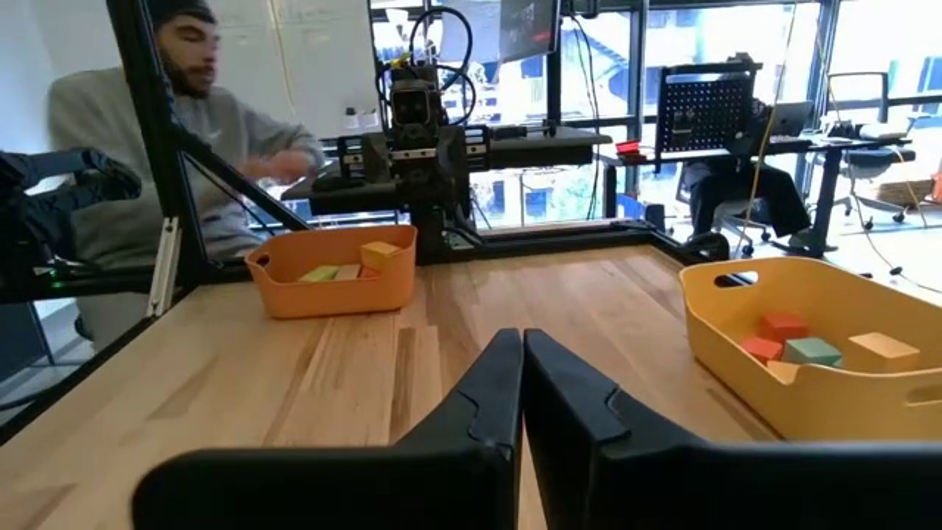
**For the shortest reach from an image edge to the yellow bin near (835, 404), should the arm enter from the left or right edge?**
right

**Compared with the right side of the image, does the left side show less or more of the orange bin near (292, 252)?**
more

